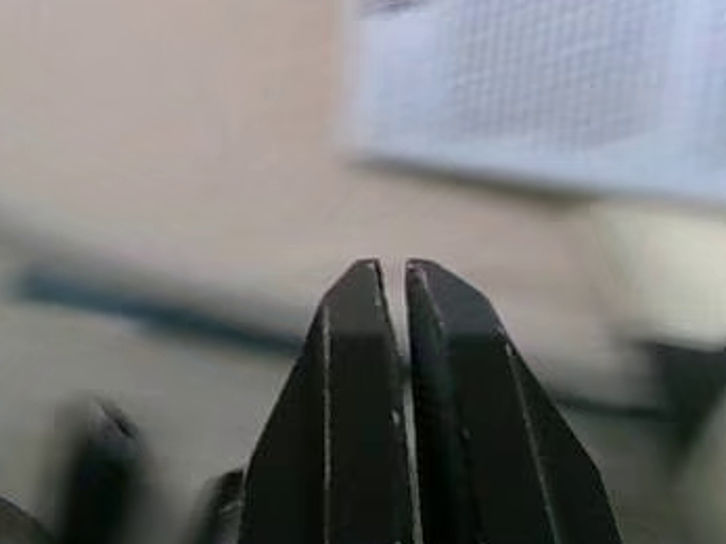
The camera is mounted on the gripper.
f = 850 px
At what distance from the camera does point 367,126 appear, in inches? I'd say 10.3in.
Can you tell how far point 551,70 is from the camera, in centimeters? It's roughly 23.7cm from the lens.
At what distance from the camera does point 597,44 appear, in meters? Approximately 0.231m.
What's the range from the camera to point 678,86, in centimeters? Somewhere near 22.6cm.
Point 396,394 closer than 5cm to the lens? Nope
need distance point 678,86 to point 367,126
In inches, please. Somewhere around 3.6in.
